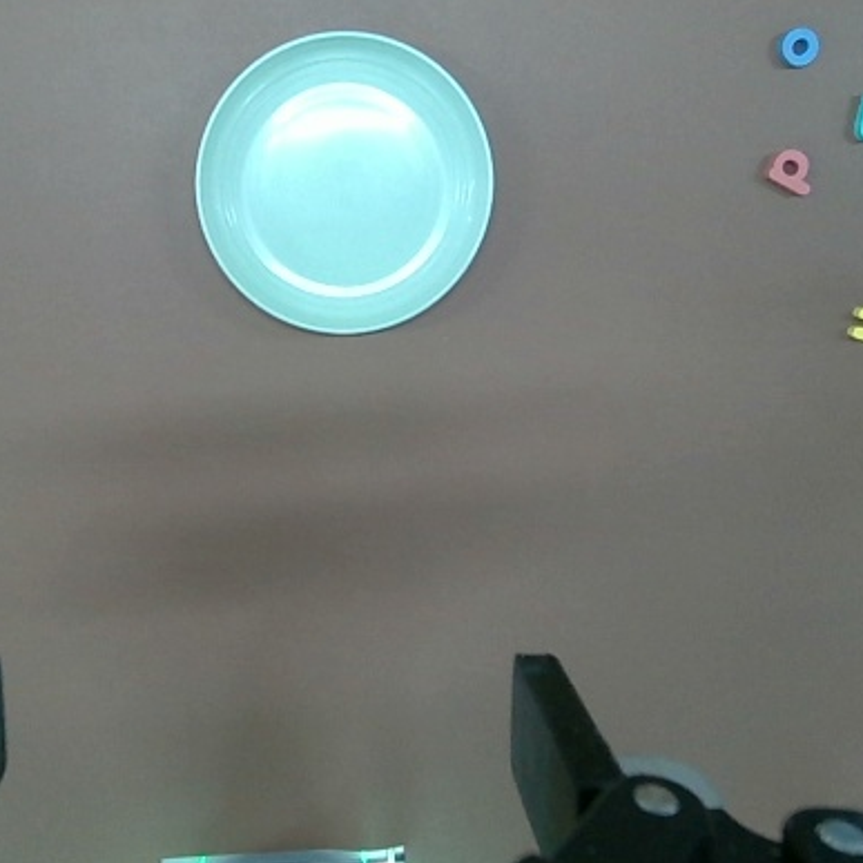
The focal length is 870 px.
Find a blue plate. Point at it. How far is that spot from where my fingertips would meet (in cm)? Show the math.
Where the fingertips would meet: at (260, 673), depth ≈ 16.4 cm
Blue plate: at (344, 152), depth ≈ 59.0 cm
Forward = object depth − fingertip depth = 59.0 − 16.4 = 42.6 cm
Right of the fingertips ≈ 3.0 cm
Down from the fingertips ≈ -19.4 cm
Distance = √(forward² + right² + down²) = √(42.6² + 3.0² + (-19.4)²) = 46.9 cm
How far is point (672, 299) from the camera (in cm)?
61.7
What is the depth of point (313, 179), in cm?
59.2
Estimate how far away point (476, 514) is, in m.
0.641
